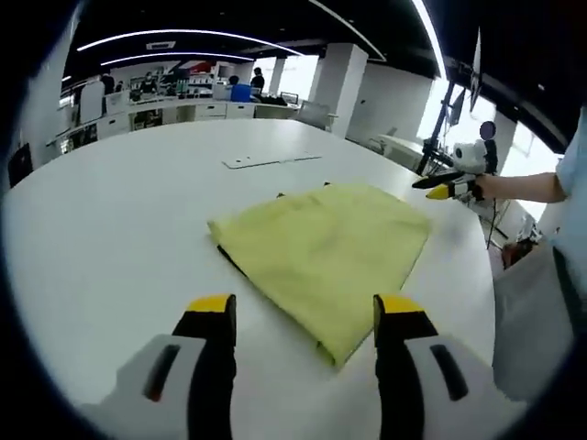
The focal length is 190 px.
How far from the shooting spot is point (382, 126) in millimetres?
4347

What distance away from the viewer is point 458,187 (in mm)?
301

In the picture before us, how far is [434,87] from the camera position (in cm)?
308.8

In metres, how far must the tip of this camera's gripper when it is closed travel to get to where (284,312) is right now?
0.049

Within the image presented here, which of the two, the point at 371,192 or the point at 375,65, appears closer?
the point at 371,192

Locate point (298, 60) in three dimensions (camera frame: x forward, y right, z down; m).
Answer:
(4.641, -0.125, -4.840)

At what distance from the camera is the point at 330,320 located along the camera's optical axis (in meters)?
0.154

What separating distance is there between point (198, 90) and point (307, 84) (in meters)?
3.287

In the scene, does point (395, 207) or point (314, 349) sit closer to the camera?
point (314, 349)

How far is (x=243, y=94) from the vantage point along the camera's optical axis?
6.995 ft

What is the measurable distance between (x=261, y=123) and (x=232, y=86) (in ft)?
6.394

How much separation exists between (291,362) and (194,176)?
0.333 m

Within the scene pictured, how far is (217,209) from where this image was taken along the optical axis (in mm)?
255

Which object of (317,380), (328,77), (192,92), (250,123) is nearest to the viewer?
(317,380)

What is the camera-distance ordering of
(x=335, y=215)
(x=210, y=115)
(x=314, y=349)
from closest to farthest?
(x=314, y=349) < (x=335, y=215) < (x=210, y=115)

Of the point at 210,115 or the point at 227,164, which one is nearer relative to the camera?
the point at 227,164

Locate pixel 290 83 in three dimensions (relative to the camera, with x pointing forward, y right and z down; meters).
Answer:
(5.058, -0.385, -4.128)

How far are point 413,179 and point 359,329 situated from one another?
68.1cm

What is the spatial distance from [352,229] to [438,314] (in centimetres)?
17.8

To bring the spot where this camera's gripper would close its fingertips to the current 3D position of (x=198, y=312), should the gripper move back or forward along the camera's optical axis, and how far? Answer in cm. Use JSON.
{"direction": "back", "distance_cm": 4.5}

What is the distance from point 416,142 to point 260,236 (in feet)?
16.672

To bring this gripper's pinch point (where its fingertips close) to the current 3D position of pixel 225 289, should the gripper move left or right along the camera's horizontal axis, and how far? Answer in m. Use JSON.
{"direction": "left", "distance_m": 0.070}

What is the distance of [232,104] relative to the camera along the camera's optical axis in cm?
196.5

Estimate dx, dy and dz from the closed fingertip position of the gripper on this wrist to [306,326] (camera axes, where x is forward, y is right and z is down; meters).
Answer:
(0.020, 0.006, 0.043)

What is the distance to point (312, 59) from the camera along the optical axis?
4379mm

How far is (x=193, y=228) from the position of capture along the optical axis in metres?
0.213

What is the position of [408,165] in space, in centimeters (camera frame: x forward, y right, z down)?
(206.0, 129.7, -61.1)
